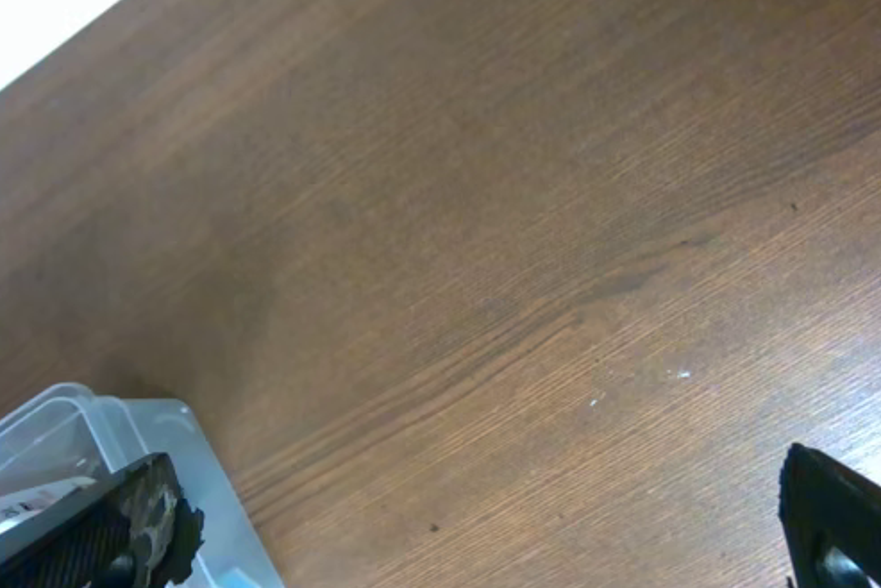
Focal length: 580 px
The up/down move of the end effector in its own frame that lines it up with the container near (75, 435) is 156 mm down.
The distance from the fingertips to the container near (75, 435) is 339 mm.
